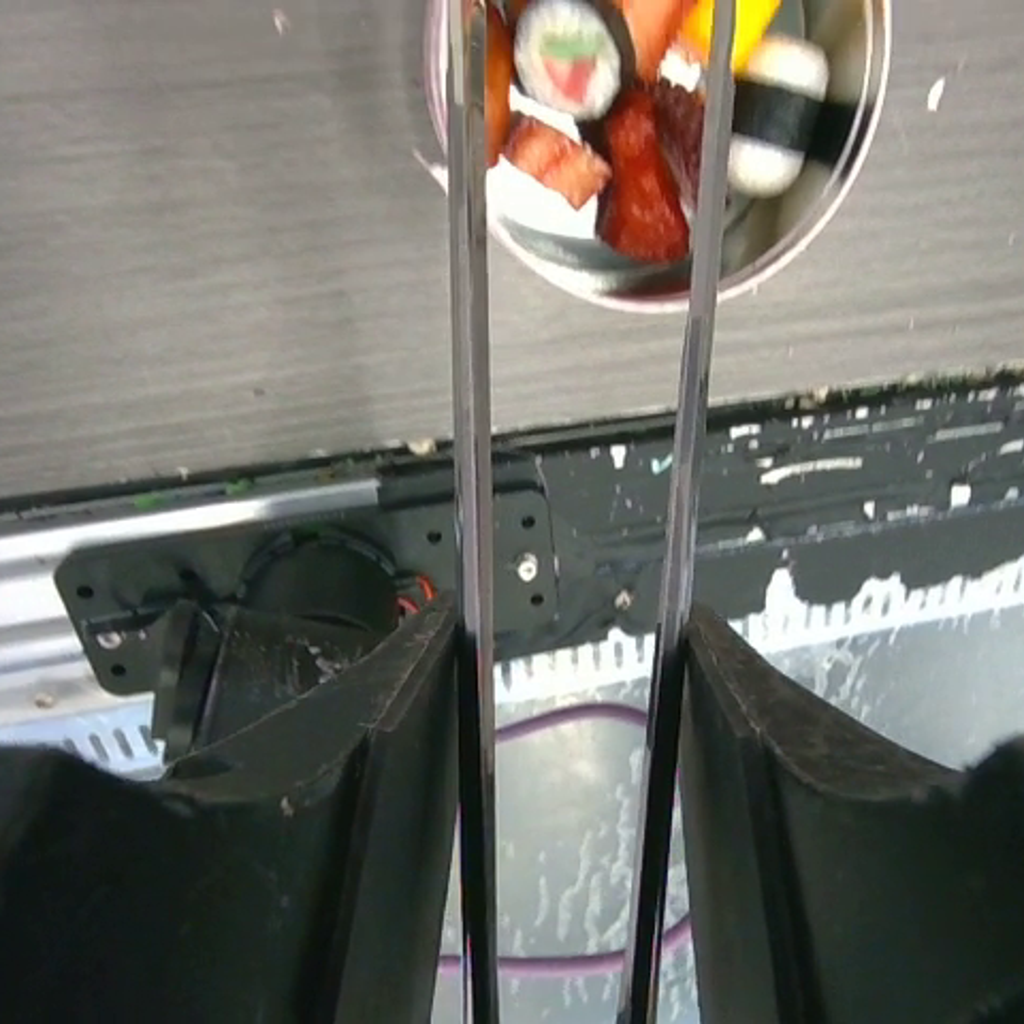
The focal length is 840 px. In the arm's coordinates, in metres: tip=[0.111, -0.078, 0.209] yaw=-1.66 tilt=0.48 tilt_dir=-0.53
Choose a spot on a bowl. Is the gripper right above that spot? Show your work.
Bowl: pixel (551, 235)
Going straight down, the gripper lands at: (462, 339)
Error right in the picture: about 0.034 m
Error up in the picture: about 0.039 m
Picture right, in the arm's axes = (cos(yaw), sin(yaw)) = (cos(-1.66), sin(-1.66)) = (-0.089, -0.996)
Picture up, in the arm's axes = (-sin(yaw), cos(yaw)) = (0.996, -0.089)
Move = error right * picture right + error up * picture up = 0.034 * (-0.089, -0.996) + 0.039 * (0.996, -0.089) = (0.036, -0.037) m
New position = tip + move = (0.111, -0.078) + (0.036, -0.037) = (0.147, -0.115) m
Length of the move = sqrt(0.036^2 + (-0.037)^2) = 0.052 m
Lined up (within 0.02 m)? 0.052 >= 0.02, so no
